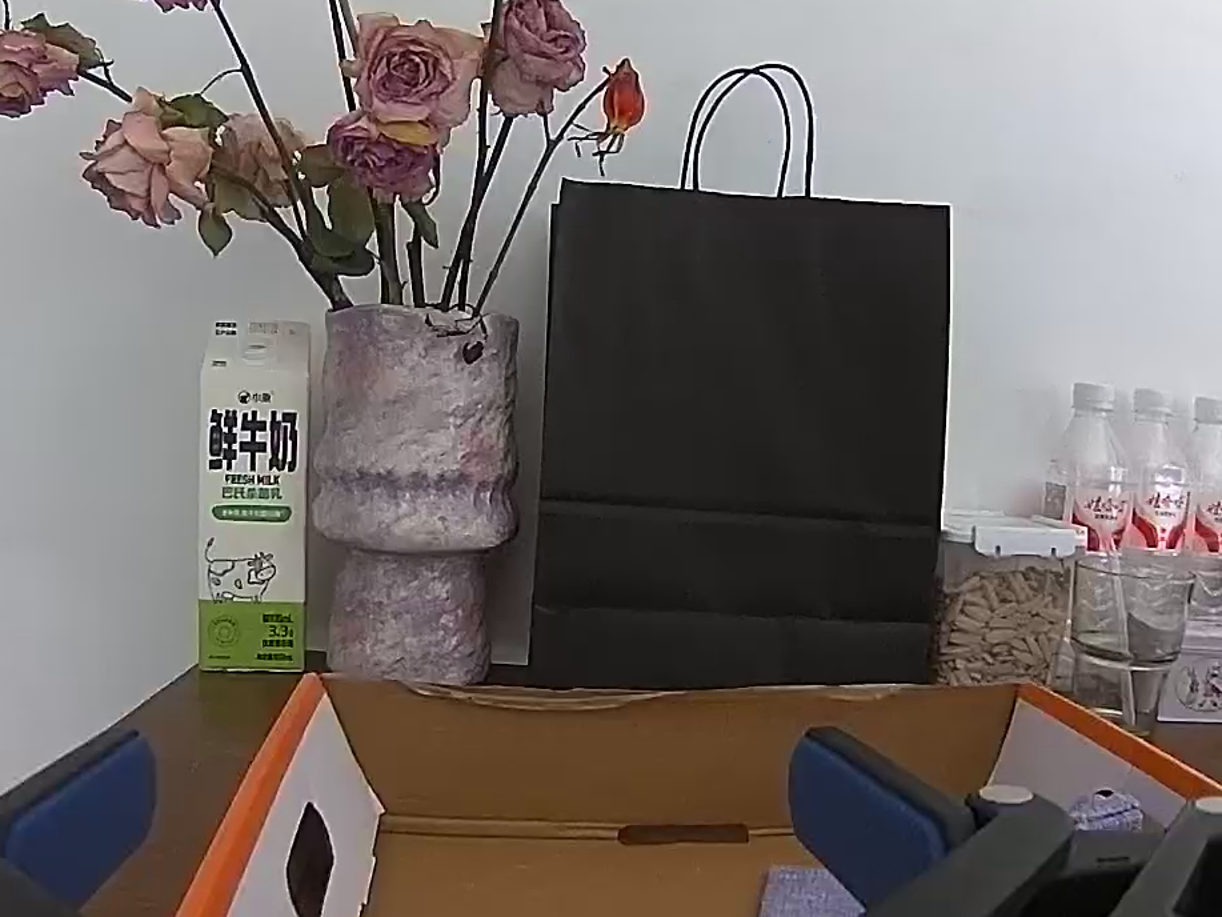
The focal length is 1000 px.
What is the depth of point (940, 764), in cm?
42.2
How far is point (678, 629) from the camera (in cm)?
60.7
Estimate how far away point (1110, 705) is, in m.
0.541
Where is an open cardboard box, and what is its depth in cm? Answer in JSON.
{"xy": [684, 759], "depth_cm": 42.0}
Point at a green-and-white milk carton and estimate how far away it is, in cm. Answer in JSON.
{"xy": [255, 496], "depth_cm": 64.8}
